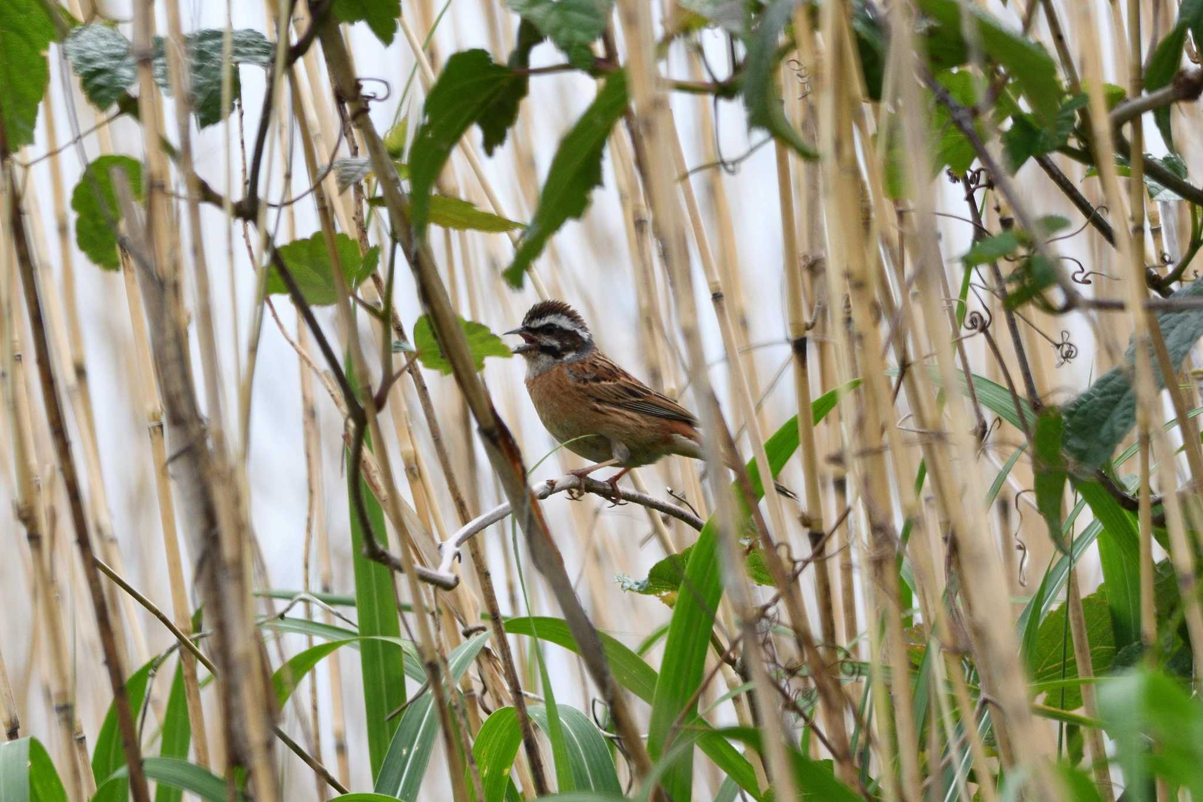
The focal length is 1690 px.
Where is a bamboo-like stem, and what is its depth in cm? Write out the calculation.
Location: (484, 404)
Endpoints: (328, 25), (640, 771)
Apparent span = √((640 − 328)² + (771 − 25)²) = 809 px
Physical span ≈ 33.6 cm
Distance from the camera = focal length × physical span ÷ apparent span = 1690 × 33.6 ÷ 809 = 70.2 cm
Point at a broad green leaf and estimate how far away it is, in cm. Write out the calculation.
Location: (377, 624)
Endpoints: (348, 361), (377, 772)
Apparent span = √((377 − 348)² + (772 − 361)²) = 412 px
Physical span ≈ 23.3 cm
Distance from the camera = focal length × physical span ÷ apparent span = 1690 × 23.3 ÷ 412 = 95.6 cm
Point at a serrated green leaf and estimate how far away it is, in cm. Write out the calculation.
Location: (571, 174)
Endpoints: (511, 285), (624, 73)
Apparent span = √((624 − 511)² + (285 − 73)²) = 240 px
Physical span ≈ 9.9 cm
Distance from the camera = focal length × physical span ÷ apparent span = 1690 × 9.9 ÷ 240 = 69.7 cm
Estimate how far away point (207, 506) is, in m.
0.71
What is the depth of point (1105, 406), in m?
0.77
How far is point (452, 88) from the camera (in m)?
0.70
